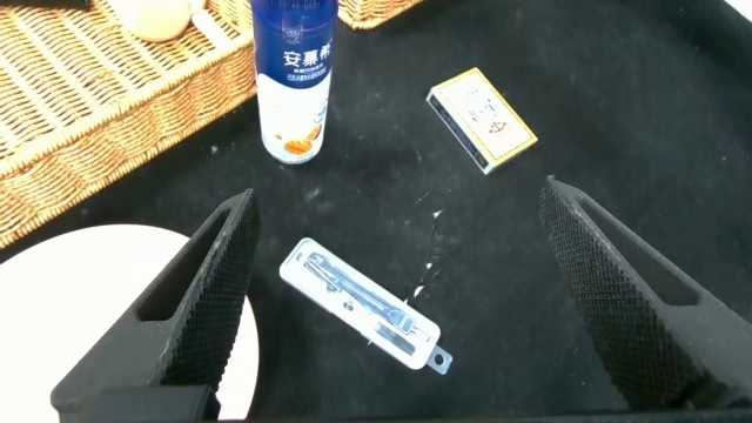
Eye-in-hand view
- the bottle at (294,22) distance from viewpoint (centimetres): 19.0
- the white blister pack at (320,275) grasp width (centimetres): 3.6
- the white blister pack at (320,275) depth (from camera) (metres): 0.280
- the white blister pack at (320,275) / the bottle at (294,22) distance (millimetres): 168
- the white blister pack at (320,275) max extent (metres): 0.145
